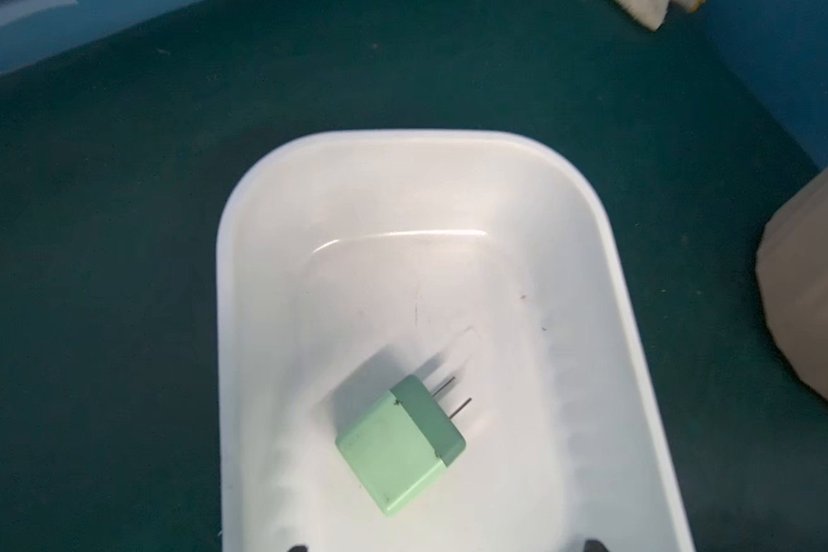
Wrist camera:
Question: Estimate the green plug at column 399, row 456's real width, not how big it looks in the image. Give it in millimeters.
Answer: The green plug at column 399, row 456: about 44 millimeters.

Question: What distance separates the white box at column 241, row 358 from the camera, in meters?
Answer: About 0.150 meters from the camera.

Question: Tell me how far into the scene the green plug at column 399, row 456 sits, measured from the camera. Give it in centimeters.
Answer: About 18.1 centimeters from the camera.

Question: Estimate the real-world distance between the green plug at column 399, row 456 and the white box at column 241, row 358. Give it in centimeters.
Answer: Roughly 7.5 centimeters in a straight line.

